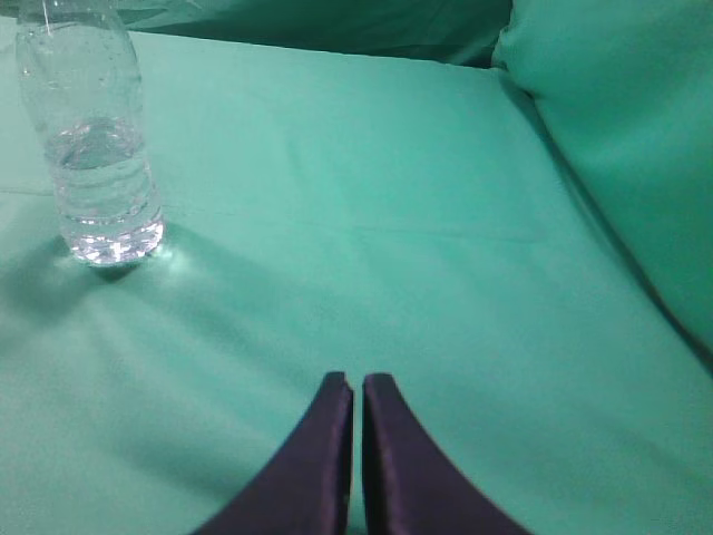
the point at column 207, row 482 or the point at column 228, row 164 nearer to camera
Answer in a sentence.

Of the point at column 207, row 482 and the point at column 228, row 164, nearest the camera position is the point at column 207, row 482.

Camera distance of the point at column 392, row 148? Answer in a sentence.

The z-distance from the camera to the point at column 392, row 148 is 47 cm.

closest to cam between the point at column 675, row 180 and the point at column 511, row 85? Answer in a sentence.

Of the point at column 511, row 85 and the point at column 675, row 180, the one nearer the lens is the point at column 675, row 180.

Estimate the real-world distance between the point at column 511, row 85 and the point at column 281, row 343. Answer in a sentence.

The distance from the point at column 511, row 85 to the point at column 281, row 343 is 43 cm.

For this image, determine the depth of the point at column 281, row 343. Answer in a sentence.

The point at column 281, row 343 lies at roughly 29 cm from the camera.

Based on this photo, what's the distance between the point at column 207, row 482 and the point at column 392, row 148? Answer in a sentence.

A straight line from the point at column 207, row 482 to the point at column 392, row 148 would be 32 cm long.

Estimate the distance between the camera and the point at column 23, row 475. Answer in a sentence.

The distance between the lens and the point at column 23, row 475 is 23 cm.

